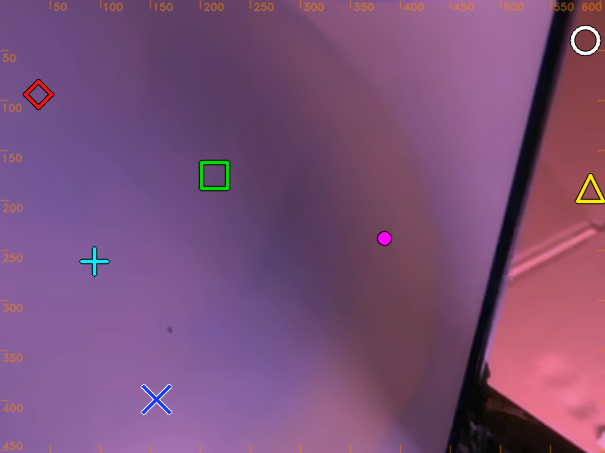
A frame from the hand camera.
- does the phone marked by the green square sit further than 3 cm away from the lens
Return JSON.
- {"value": true}
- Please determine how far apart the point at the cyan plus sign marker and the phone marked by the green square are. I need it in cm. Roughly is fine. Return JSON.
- {"value_cm": 2}
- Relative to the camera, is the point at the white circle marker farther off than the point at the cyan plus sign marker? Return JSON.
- {"value": true}
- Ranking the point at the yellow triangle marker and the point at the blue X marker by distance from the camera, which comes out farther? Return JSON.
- {"value": "point at the yellow triangle marker"}
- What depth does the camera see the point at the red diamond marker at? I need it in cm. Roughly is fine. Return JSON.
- {"value_cm": 7}
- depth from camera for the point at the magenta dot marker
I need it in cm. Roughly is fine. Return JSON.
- {"value_cm": 8}
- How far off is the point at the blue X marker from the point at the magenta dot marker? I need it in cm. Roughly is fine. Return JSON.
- {"value_cm": 4}
